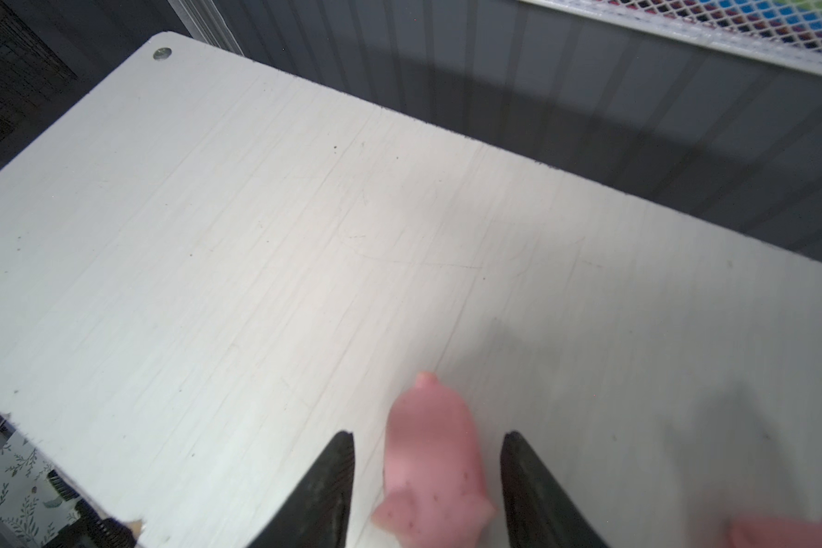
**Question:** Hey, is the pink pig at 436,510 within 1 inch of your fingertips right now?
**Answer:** yep

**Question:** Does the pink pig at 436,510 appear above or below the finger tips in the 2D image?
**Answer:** below

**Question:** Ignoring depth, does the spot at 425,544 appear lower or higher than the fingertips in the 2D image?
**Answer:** lower

